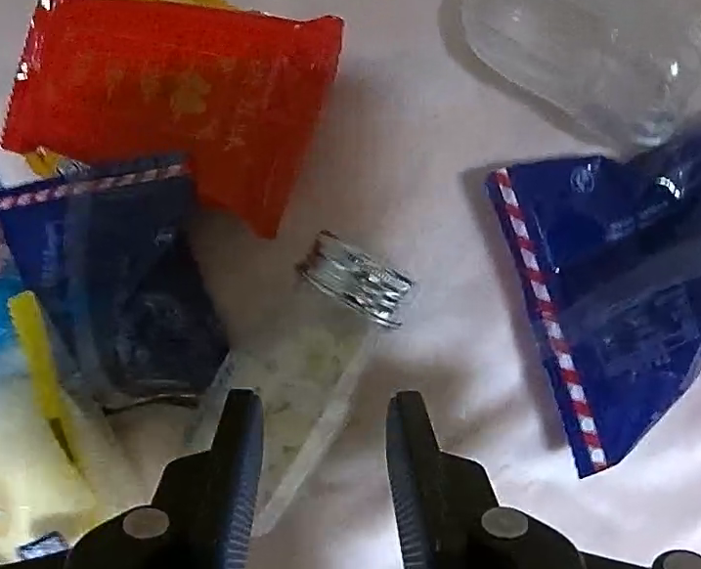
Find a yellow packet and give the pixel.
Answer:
(7, 459)

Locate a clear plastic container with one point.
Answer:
(584,49)

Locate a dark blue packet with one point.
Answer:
[124,284]

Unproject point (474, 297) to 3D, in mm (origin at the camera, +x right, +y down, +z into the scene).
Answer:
(39, 4, 188)

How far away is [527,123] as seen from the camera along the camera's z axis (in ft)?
0.613

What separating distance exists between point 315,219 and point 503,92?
7.6cm

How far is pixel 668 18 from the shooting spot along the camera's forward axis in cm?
17.4

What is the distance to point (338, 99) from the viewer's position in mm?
203

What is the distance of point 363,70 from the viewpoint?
202 millimetres

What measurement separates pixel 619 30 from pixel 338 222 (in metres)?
0.118

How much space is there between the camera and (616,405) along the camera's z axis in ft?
0.525

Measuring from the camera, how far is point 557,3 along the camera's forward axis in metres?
0.185

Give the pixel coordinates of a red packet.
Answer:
(183, 98)

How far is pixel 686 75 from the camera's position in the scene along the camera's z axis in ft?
0.563

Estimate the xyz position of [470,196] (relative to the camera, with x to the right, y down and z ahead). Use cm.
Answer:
(3.9, -2.8, 19.0)

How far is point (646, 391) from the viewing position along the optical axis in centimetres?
15.8

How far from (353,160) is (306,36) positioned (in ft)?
0.159

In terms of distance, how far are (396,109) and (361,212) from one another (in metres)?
0.037
